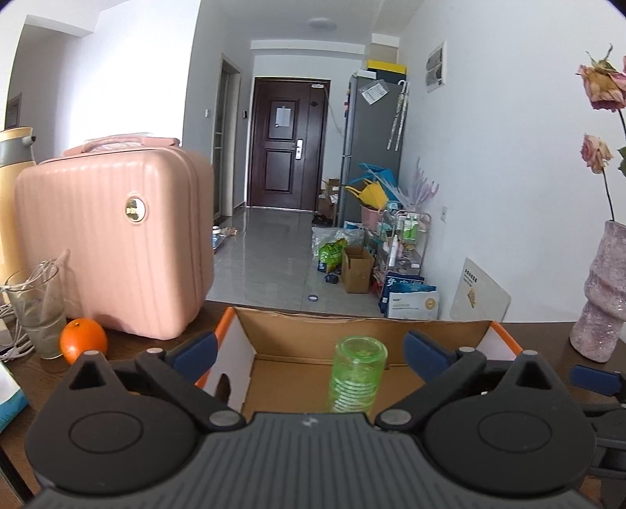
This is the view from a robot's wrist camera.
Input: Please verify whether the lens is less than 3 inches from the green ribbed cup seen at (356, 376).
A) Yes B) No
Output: B)
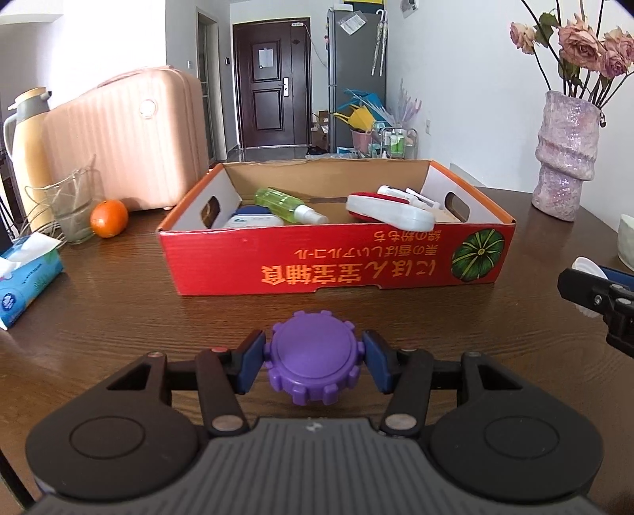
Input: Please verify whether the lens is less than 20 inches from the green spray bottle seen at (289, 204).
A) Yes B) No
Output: A)
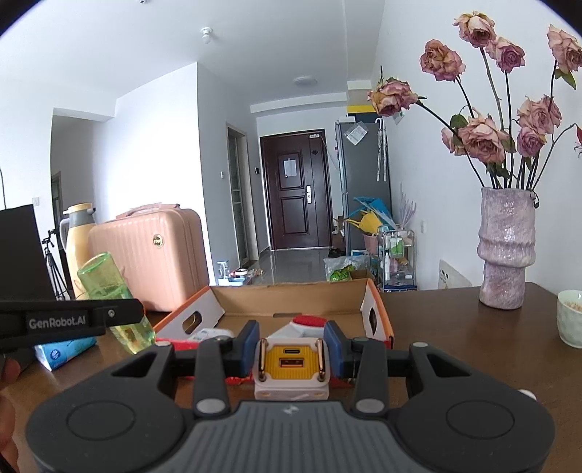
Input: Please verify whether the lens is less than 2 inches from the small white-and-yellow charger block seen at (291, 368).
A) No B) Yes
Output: A)
